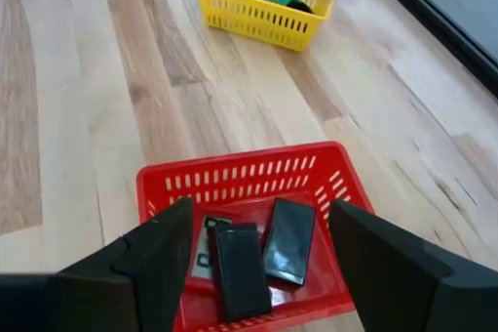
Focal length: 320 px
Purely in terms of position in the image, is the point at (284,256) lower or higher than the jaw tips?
lower
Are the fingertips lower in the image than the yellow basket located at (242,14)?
yes
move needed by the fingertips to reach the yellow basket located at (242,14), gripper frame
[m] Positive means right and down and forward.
-0.001, -0.083, +0.296
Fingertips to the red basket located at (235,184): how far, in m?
0.142
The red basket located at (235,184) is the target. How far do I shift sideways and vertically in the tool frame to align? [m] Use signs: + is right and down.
-0.009, +0.051
